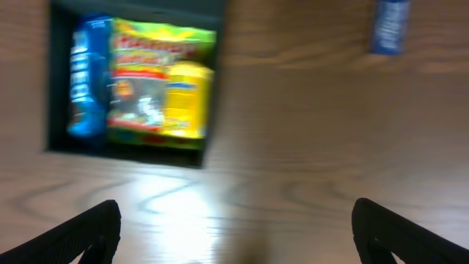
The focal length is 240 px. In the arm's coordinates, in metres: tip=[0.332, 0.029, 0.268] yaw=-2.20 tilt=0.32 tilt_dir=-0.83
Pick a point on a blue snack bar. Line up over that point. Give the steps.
Blue snack bar: pixel (90, 52)
Going straight down, the gripper lands at: (221, 131)
Offset right in the picture ≈ -0.172 m
Offset up in the picture ≈ 0.111 m
Picture right, in the arm's axes = (cos(yaw), sin(yaw)) = (cos(-2.20), sin(-2.20)) = (-0.589, -0.808)
Picture up, in the arm's axes = (-sin(yaw), cos(yaw)) = (0.808, -0.589)
Move = offset right × picture right + offset up × picture up = -0.172 × (-0.589, -0.808) + 0.111 × (0.808, -0.589) = (0.191, 0.074) m
Goal = tip + move = (0.332, 0.029) + (0.191, 0.074) = (0.523, 0.103) m
Distance to move = √(0.191² + 0.074²) = 0.205 m
Lined up before the move (within 0.02 m)? 0.205 ≥ 0.02, so no
